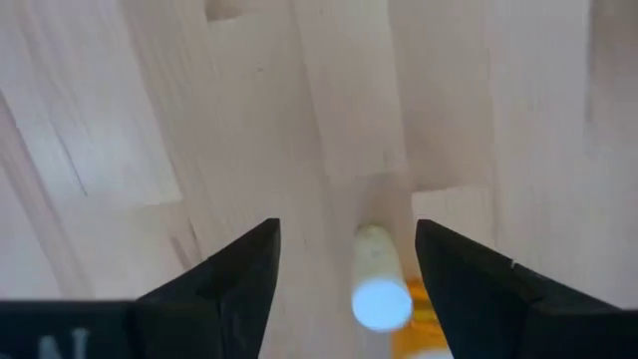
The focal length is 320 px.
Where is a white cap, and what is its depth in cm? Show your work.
Location: (382, 300)
Endpoints: (352, 304), (412, 304)
Apparent size = 412 - 352 = 60 px
Real size ≈ 2.6 cm
Depth = focal length * real size / apparent size = 320 * 2.6 / 60 = 13.9 cm
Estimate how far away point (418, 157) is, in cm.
18.1
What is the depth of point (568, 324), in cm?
4.9
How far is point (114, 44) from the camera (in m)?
0.181
